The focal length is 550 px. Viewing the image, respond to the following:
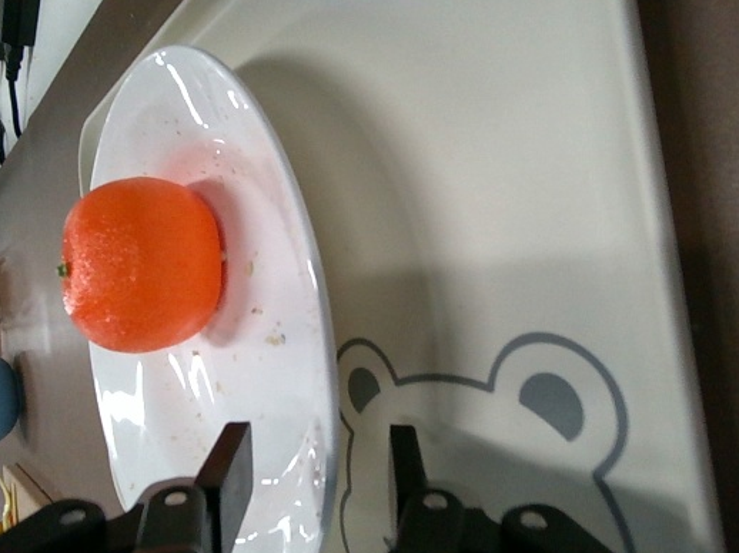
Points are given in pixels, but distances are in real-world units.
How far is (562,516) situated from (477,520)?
1.8cm

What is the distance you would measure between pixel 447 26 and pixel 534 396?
10.0cm

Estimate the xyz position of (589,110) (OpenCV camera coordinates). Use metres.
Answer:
(0.049, -0.037, 0.121)

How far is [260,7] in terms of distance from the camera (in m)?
0.21

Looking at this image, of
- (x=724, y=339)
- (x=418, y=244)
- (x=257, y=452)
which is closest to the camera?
(x=724, y=339)

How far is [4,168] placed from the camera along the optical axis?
69.7cm

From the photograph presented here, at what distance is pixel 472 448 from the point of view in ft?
0.51

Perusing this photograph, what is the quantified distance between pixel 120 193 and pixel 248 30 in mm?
85

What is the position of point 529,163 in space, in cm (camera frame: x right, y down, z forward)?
(3.9, -2.8, 13.4)

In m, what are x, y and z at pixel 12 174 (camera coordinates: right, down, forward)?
(-0.444, -0.127, 0.666)

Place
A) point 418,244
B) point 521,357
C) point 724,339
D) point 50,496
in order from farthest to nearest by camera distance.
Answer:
point 50,496 → point 418,244 → point 521,357 → point 724,339

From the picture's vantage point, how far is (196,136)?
0.23 m

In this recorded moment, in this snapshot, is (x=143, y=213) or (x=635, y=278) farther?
(x=143, y=213)

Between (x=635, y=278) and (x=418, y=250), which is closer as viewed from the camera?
(x=635, y=278)

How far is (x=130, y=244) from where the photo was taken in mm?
208

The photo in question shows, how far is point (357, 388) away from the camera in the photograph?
19.1cm

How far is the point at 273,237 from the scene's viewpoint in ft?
0.69

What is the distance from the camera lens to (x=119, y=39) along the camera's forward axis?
34.4 centimetres

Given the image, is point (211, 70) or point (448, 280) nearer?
point (448, 280)

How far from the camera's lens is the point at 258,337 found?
227mm

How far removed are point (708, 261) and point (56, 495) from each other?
27.12 inches

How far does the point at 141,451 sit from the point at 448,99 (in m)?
0.25

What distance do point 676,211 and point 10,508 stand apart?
0.89m
